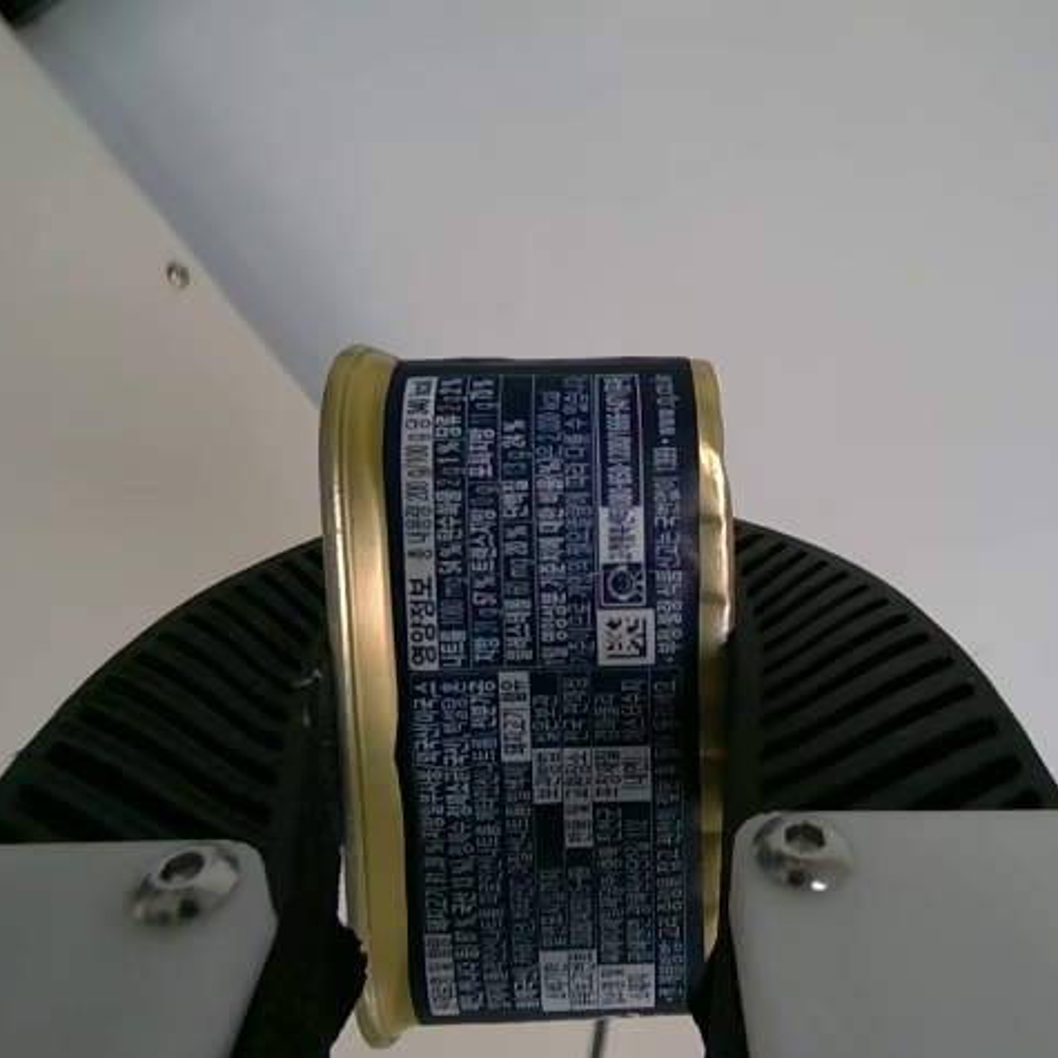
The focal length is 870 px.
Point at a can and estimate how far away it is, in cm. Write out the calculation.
Pixel: (529, 535)
Opposite edges: (517, 362), (558, 1018)
Span in pixels = √((558 - 517)² + (1018 - 362)²) = 657 px
True span ≈ 8.2 cm
Depth = focal length · true span / span in pixels = 870 · 8.2 / 657 = 10.9 cm
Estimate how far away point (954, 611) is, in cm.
63.3
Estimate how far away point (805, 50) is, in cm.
40.6
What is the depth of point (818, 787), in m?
0.082
